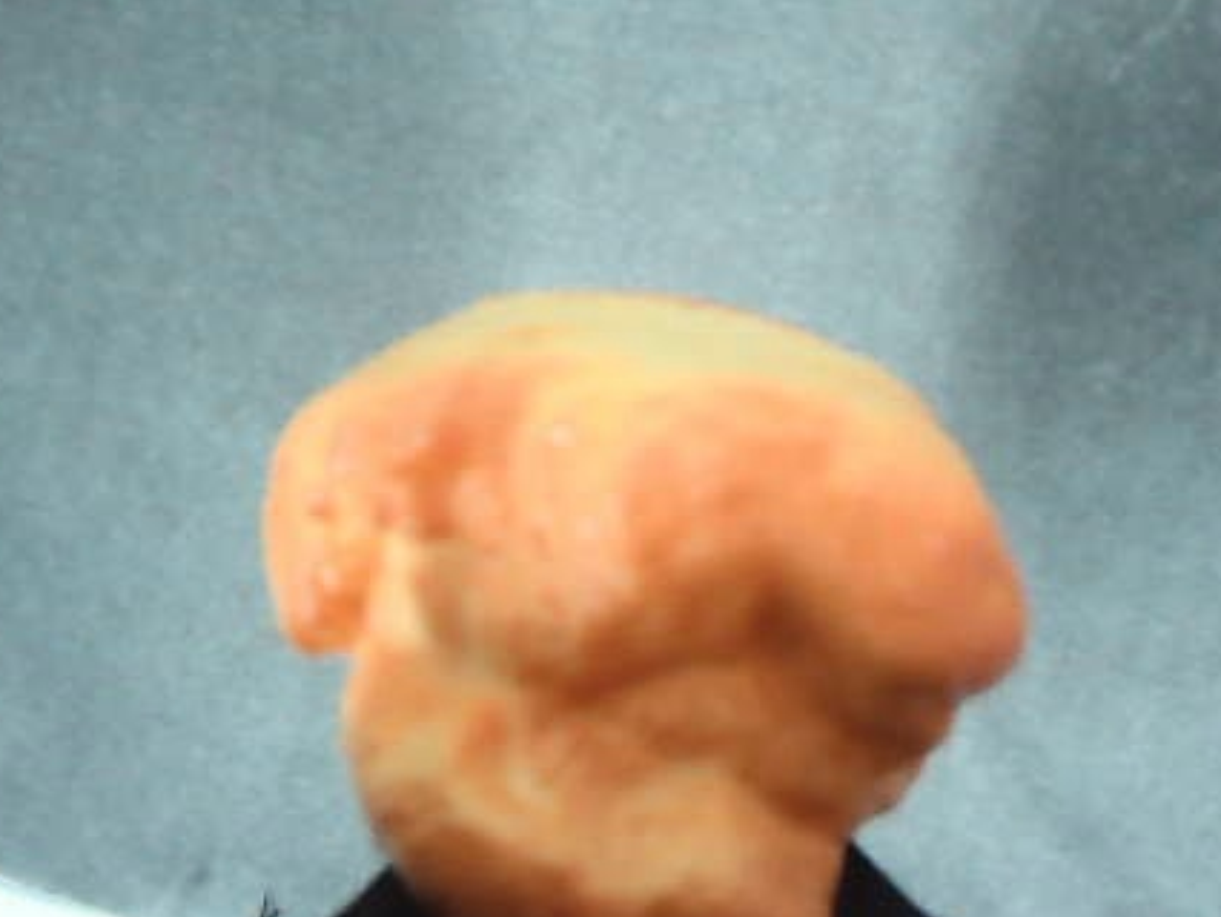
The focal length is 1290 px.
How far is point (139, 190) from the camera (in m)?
0.285
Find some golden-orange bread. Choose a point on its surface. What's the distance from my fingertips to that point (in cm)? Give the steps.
Where the fingertips would meet: pixel (632, 753), depth ≈ 12.3 cm
Golden-orange bread: pixel (666, 583), depth ≈ 7.2 cm
Ahead = object depth - fingertip depth = 7.2 - 12.3 = -5.1 cm
Right of the fingertips ≈ 0.1 cm
Down from the fingertips ≈ -2.2 cm
Distance = sqrt(ahead^2 + right^2 + down^2) = sqrt((-5.1)^2 + 0.1^2 + (-2.2)^2) = 5.6 cm
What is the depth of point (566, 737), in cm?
7.3
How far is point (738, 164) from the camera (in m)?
0.257
